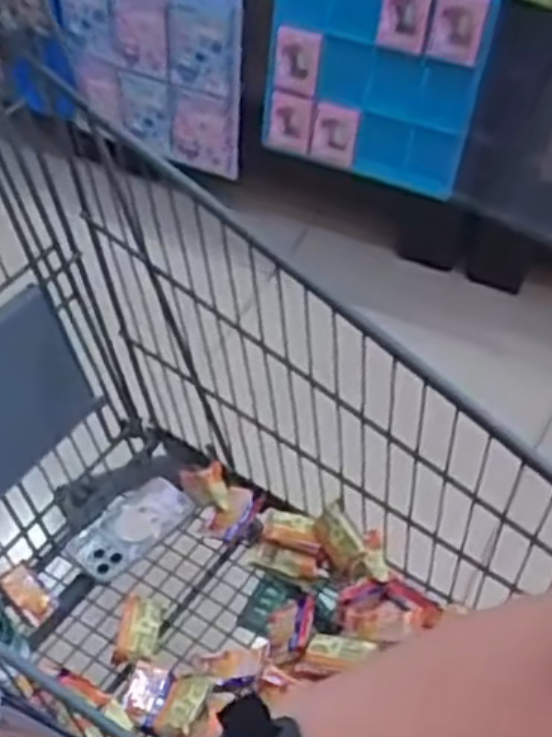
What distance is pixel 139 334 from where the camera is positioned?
1.055 metres

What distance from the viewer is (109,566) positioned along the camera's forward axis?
1011 mm

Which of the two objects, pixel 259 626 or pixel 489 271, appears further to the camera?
pixel 489 271

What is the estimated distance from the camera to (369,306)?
191.7 cm

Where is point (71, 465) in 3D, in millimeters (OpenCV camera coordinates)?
(-223, 105, 1016)

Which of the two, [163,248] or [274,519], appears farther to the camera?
[274,519]

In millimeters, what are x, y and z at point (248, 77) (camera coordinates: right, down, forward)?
(-57, -518, 1825)

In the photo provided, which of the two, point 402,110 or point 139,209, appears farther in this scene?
point 402,110

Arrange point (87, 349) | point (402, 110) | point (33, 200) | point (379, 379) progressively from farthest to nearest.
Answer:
point (402, 110), point (87, 349), point (33, 200), point (379, 379)

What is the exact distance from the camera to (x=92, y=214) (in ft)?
3.148

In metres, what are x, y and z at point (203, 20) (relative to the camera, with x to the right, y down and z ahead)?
(-0.133, -0.597, 1.758)

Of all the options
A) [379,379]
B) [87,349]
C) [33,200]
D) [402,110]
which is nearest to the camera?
[379,379]

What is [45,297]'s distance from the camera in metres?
0.953

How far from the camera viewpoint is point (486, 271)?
1900 millimetres

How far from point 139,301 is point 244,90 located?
0.948 meters

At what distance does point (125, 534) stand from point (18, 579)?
0.133 m

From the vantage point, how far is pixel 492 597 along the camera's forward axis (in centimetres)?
89.9

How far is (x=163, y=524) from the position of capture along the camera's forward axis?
105.2cm

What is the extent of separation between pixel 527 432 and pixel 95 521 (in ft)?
3.425

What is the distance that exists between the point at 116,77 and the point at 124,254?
1.030 m

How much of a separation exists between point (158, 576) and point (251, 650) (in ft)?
0.469

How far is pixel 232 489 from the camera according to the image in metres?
1.033

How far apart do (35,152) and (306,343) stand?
1.025 ft
